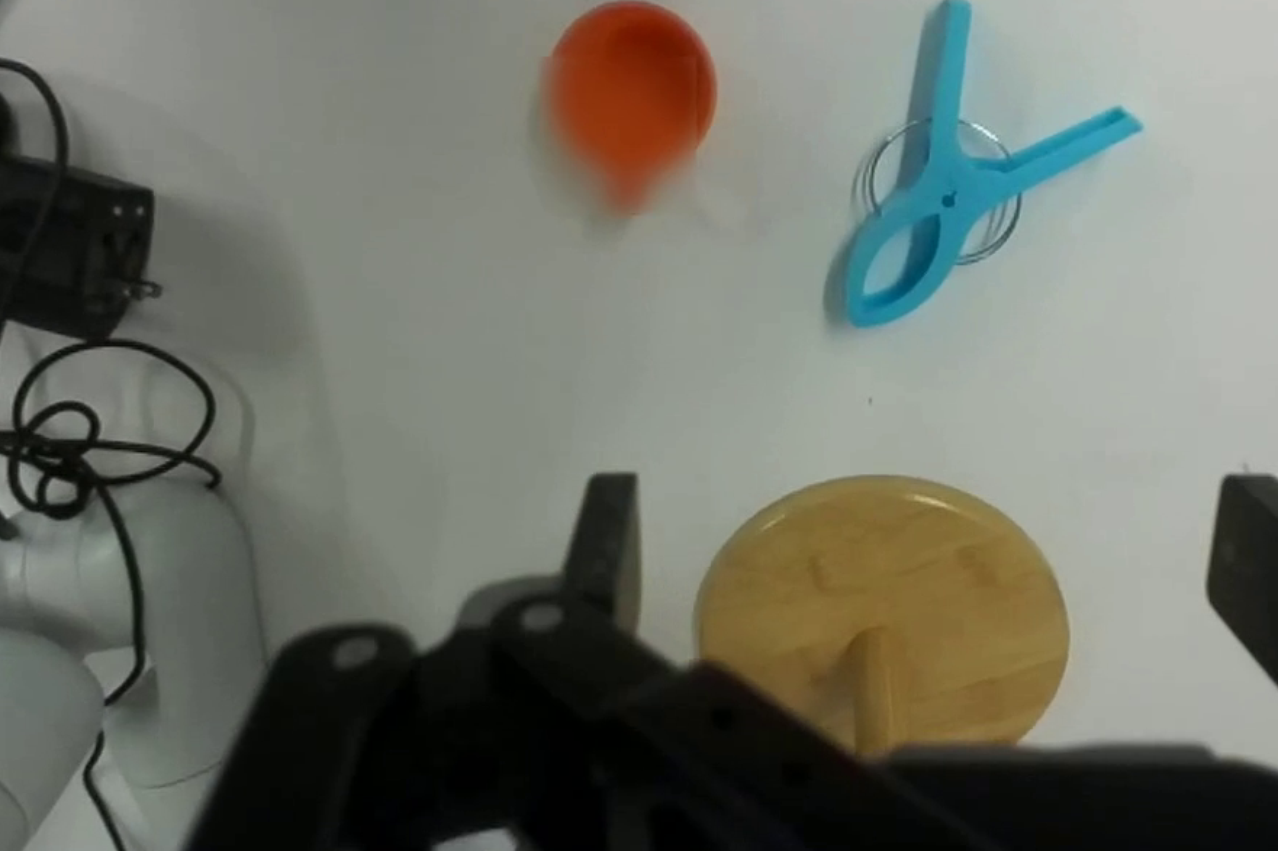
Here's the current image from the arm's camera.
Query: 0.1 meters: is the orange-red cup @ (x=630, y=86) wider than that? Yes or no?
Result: no
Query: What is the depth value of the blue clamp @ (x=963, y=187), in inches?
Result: 15.0 inches
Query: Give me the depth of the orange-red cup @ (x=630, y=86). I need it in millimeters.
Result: 364 millimeters
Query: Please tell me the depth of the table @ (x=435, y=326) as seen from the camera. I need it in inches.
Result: 17.4 inches
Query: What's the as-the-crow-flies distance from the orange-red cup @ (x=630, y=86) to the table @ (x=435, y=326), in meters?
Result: 0.141 meters
